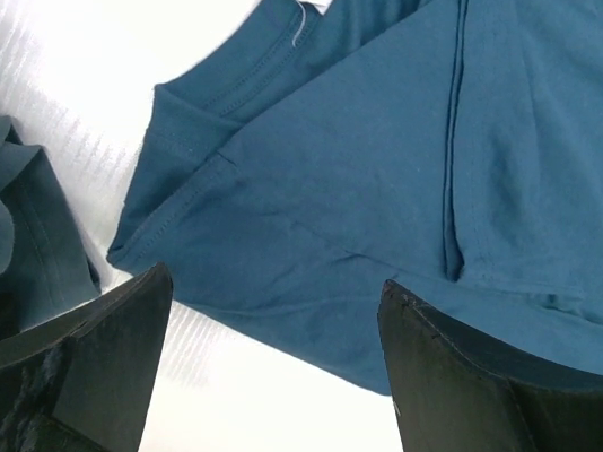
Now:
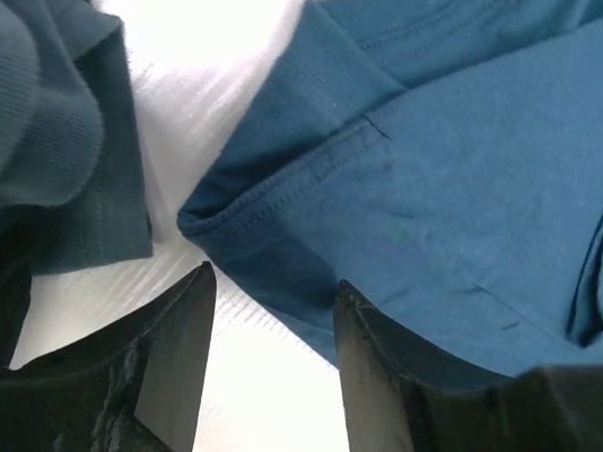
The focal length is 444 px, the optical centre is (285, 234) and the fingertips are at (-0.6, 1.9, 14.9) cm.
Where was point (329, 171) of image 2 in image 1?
[194, 196]
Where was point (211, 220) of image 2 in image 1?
[122, 250]
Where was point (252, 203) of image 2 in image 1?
[145, 232]
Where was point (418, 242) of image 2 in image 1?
[285, 231]
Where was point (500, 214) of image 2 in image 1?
[352, 194]
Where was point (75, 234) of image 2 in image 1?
[44, 292]
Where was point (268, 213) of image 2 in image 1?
[157, 236]
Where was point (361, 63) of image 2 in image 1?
[203, 117]
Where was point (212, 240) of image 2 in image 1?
[128, 263]
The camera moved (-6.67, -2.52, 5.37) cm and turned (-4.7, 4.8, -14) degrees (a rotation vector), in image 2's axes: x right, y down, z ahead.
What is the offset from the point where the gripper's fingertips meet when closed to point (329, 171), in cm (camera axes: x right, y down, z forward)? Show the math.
Same point in image 1: (194, 196)
Lens distortion: small
With the camera's turn undone = (194, 196) rotated by (4.7, -4.8, 14) degrees = (170, 132)
Parallax in x = 170 - 329 = -159 px
Pixels from centre = 170 - 285 = -115 px
Depth = (focal length × move right - pixels from centre × move ahead) / parallax = (444 × (-6.67) - (-115) × 5.37) / (-159) = (-2961.48 - (-617.55)) / (-159) = -2343.93 / (-159) = 14.7 cm
Right of the camera = (x - centre x) × depth / focal length = (329 - 285) × 14.7 / 444 = 1.5 cm
Down from the camera = (y - centre y) × depth / focal length = (171 - 234) × 14.7 / 444 = -2.1 cm
From the fingertips = (right, down, depth) - fingertips = (1.5, -2.1, 14.7) - (-0.6, 1.9, 14.9) = (2.1, -4.0, -0.2) cm
Between the fingers? no
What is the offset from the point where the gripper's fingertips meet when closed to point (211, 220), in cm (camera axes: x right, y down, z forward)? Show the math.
Same point in image 1: (122, 250)
Lens distortion: small
With the camera's turn undone = (122, 250) rotated by (4.7, -4.8, 14) degrees = (83, 168)
Parallax in x = 83 - 211 = -128 px
Pixels from centre = 83 - 285 = -202 px
Depth = (focal length × move right - pixels from centre × move ahead) / parallax = (444 × (-6.67) - (-202) × 5.37) / (-128) = (-2961.48 - (-1084.74)) / (-128) = -1876.74 / (-128) = 14.7 cm
Right of the camera = (x - centre x) × depth / focal length = (211 - 285) × 14.7 / 444 = -2.4 cm
Down from the camera = (y - centre y) × depth / focal length = (220 - 234) × 14.7 / 444 = -0.5 cm
From the fingertips = (right, down, depth) - fingertips = (-2.4, -0.5, 14.7) - (-0.6, 1.9, 14.9) = (-1.8, -2.4, -0.2) cm
Between the fingers? no
